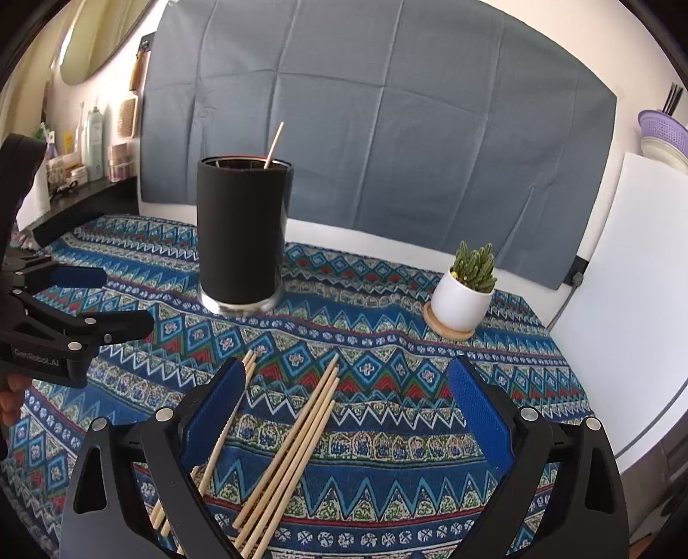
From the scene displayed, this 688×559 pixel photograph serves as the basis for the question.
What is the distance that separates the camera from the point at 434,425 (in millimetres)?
215

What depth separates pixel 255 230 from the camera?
247 mm

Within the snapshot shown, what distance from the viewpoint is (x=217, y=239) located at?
0.24 metres

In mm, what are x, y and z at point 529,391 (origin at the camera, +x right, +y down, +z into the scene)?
(242, 137, 262)

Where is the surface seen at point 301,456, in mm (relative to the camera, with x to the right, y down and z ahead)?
(-32, 129, 170)

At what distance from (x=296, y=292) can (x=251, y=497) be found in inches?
9.99

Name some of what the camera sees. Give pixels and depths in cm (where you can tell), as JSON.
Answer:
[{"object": "grey cloth", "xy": [366, 121], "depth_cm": 42.4}, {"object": "stick", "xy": [274, 146], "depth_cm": 28.2}, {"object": "white panel", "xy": [624, 301]}, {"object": "cactus", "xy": [462, 297], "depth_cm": 30.2}]

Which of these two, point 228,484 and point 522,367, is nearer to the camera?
point 228,484

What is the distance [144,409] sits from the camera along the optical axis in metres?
0.16

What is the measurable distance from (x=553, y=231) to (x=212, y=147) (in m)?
0.81

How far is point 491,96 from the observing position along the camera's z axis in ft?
1.18

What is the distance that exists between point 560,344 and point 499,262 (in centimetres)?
34.8

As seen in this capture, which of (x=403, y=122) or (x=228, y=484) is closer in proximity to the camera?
(x=228, y=484)

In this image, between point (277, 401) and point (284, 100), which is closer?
point (277, 401)

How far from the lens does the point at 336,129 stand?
437 mm

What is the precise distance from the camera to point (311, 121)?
432 mm

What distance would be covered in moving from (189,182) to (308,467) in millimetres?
613

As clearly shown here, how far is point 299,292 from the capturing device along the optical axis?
1.134ft
